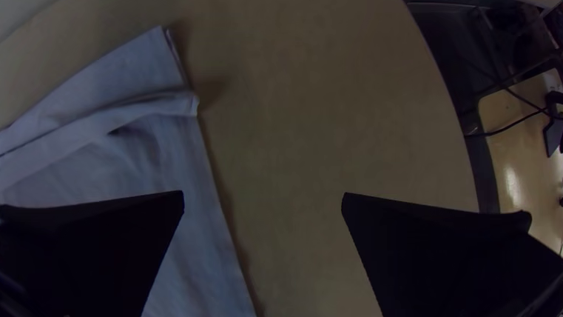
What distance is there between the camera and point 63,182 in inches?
8.43

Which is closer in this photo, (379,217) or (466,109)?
(379,217)

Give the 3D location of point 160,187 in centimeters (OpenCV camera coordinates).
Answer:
(-11.6, 3.1, 22.8)

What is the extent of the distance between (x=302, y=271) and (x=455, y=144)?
233 mm

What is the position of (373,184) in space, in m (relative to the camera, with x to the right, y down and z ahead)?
(0.094, 0.027, 0.248)

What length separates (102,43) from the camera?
9.34 inches

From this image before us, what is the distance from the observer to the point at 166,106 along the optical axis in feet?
0.74

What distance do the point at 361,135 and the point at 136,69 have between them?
25.3 cm

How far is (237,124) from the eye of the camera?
242 millimetres

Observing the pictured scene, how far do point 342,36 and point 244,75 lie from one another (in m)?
0.12

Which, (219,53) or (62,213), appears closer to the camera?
(62,213)

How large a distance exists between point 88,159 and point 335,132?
26.7cm

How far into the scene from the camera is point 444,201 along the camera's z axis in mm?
254

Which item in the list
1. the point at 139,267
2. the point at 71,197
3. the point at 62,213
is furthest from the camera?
the point at 71,197

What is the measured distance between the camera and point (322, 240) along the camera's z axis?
0.24 metres

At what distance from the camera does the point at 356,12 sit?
10.63 inches

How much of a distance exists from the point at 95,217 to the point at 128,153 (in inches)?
8.12

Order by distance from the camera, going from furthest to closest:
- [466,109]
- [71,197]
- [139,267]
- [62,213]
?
[466,109] > [71,197] > [139,267] > [62,213]

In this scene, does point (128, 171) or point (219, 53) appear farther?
point (219, 53)

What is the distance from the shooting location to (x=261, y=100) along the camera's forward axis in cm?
24.7

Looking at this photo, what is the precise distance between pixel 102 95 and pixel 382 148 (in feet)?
1.03

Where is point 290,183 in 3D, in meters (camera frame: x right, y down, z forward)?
(0.008, 0.024, 0.241)

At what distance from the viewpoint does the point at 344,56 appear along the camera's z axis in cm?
26.1
